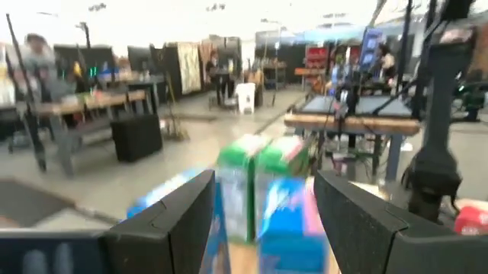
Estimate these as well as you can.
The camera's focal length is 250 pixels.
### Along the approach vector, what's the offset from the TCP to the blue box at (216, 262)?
about 7.5 cm

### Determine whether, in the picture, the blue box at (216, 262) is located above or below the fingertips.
below

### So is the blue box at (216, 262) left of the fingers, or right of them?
left

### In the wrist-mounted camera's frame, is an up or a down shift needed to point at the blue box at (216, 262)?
down

